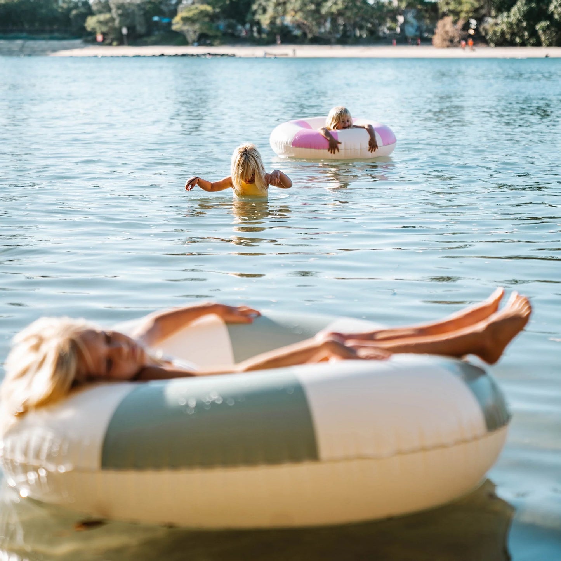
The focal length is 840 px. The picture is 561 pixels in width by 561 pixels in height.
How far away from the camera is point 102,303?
4816 mm

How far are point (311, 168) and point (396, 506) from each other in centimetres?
778

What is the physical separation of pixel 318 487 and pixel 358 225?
454 cm

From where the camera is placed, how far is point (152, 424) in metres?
2.47

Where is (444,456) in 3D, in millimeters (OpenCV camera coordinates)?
(499, 535, 2553)

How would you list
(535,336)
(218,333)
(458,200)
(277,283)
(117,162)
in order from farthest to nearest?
(117,162)
(458,200)
(277,283)
(535,336)
(218,333)

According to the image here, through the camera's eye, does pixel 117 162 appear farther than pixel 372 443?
Yes

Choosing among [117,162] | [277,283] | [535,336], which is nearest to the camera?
[535,336]

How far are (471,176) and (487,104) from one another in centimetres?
1104

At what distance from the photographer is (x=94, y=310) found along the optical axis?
15.4ft

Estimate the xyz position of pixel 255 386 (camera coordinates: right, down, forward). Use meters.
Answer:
(-0.07, 0.32, 2.52)

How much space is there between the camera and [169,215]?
24.2 ft

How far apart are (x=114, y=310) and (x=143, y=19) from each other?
76475mm

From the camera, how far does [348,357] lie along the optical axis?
2752mm

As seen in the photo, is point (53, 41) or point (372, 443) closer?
point (372, 443)

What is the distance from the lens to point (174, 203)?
7977mm

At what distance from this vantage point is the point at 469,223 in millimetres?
6852

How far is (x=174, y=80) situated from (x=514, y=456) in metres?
31.3

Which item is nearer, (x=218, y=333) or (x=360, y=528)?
(x=360, y=528)

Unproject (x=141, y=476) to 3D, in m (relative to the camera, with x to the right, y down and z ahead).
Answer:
(-0.41, 0.58, 2.49)

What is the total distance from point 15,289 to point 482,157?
7.21m

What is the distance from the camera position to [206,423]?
2.45 m

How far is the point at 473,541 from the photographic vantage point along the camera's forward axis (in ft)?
8.71
